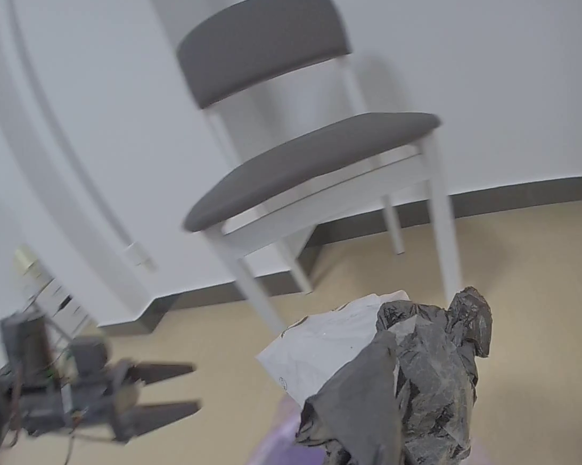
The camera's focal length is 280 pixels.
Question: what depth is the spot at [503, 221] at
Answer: Approximately 73.3 cm.

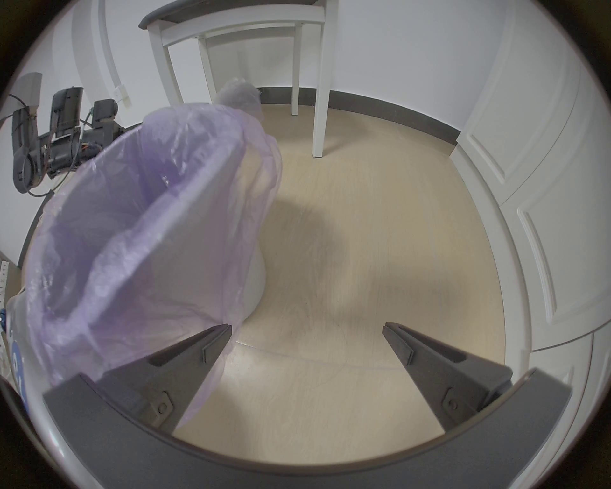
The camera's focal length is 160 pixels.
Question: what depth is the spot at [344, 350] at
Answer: Approximately 23.0 cm.

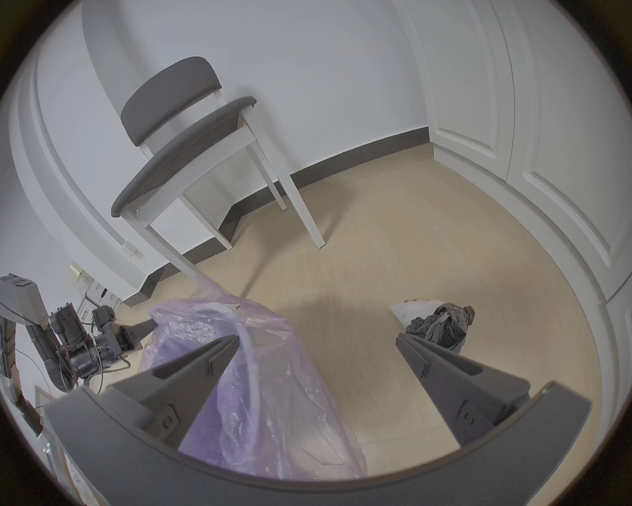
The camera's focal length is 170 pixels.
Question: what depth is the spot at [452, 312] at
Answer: Approximately 16.4 cm.

